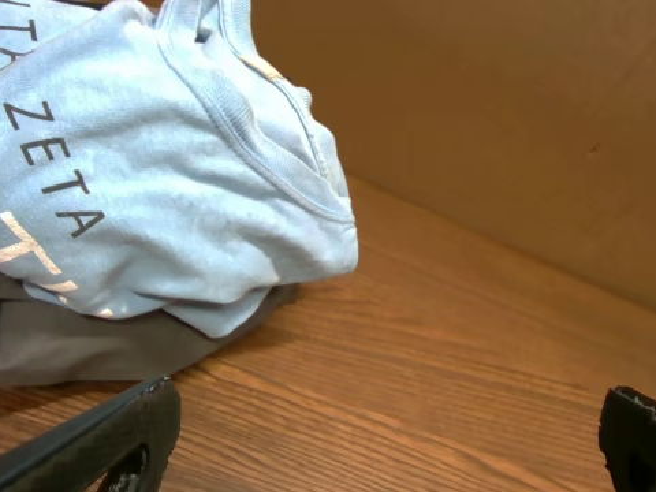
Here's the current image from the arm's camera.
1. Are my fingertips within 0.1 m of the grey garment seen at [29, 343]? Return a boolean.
False
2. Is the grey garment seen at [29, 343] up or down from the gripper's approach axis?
Down
